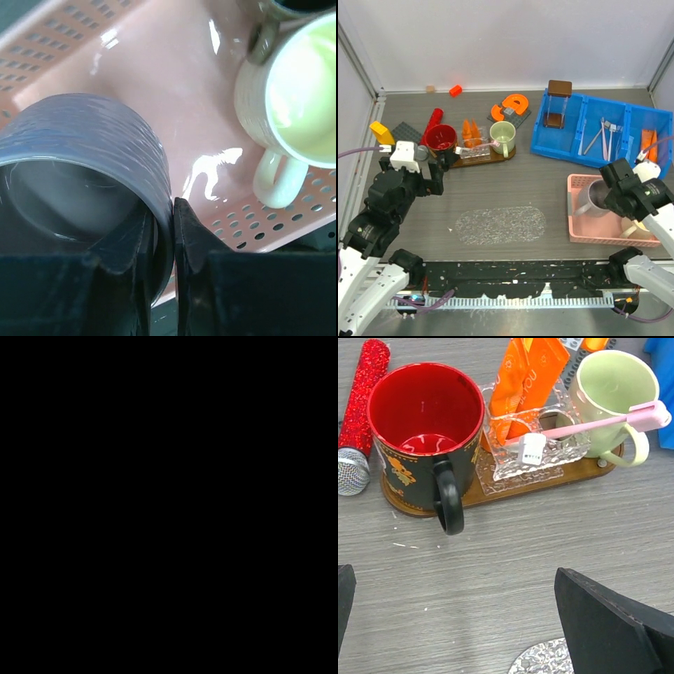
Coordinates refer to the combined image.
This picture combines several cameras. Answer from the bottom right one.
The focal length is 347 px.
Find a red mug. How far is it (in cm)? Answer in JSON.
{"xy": [429, 418], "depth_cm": 38.5}
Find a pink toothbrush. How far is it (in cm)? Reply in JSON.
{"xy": [647, 416], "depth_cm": 27.2}
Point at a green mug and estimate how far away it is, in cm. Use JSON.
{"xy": [608, 386], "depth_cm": 40.3}
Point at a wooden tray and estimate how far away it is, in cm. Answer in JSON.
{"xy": [504, 492], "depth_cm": 40.2}
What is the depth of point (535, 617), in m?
0.376
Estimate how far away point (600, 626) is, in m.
0.102
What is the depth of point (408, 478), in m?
0.320
